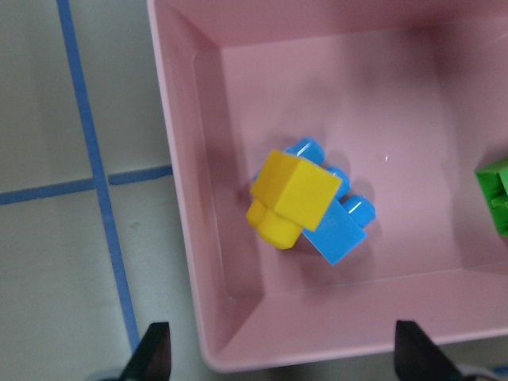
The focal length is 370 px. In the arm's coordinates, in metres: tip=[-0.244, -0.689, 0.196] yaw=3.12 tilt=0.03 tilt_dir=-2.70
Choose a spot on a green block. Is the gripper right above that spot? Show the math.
Green block: at (493, 176)
Spot straight below the gripper: (264, 232)
Offset right in the image ~ 0.213 m
Offset up in the image ~ 0.052 m
Image right, in the arm's axes = (cos(yaw), sin(yaw)) = (cos(3.12), sin(3.12)) = (-1.000, 0.022)
Image up, in the arm's axes = (-sin(yaw), cos(yaw)) = (-0.022, -1.000)
Move = offset right * image right + offset up * image up = 0.213 * (-1.000, 0.022) + 0.052 * (-0.022, -1.000) = (-0.214, -0.047) m
Target = tip + move = (-0.244, -0.689) + (-0.214, -0.047) = (-0.458, -0.736) m
Length of the move = sqrt((-0.214)**2 + (-0.047)**2) = 0.219 m
Lined up (within 0.02 m)? 0.219 >= 0.02, so no
